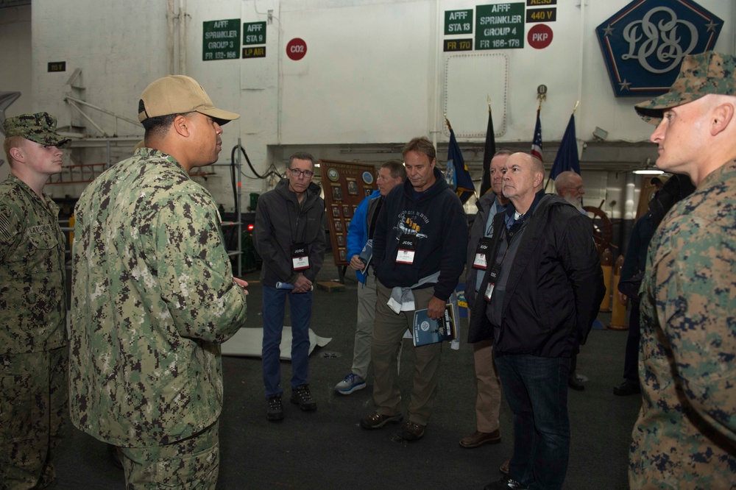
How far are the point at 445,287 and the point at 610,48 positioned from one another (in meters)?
8.51

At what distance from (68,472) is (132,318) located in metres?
2.03

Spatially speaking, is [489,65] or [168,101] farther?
[489,65]

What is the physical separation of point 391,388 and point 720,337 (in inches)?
106

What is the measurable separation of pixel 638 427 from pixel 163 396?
4.31ft

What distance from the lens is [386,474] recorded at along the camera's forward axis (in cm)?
298

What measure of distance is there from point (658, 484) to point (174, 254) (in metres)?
1.37

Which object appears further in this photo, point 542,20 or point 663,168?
point 542,20

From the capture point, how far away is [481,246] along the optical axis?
3055 millimetres

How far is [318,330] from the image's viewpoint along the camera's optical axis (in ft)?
20.6

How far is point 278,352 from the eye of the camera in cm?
383

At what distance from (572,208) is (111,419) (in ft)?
6.83

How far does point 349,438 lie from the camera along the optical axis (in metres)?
3.45

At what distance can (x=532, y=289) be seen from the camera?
241 cm

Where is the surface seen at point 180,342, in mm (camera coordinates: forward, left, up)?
(1541, 557, -290)

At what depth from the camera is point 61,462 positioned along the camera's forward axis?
9.98 ft

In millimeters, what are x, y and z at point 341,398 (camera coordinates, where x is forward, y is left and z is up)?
(4141, 214, -1225)

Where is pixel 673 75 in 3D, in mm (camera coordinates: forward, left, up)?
(9484, -5592, 3102)

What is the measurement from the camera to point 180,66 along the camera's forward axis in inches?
468

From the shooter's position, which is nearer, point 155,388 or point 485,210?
point 155,388

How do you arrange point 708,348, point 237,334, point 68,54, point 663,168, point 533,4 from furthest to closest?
point 68,54
point 533,4
point 237,334
point 663,168
point 708,348

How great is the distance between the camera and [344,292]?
8.92 metres

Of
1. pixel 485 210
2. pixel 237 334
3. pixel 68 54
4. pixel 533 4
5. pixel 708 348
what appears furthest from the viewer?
pixel 68 54
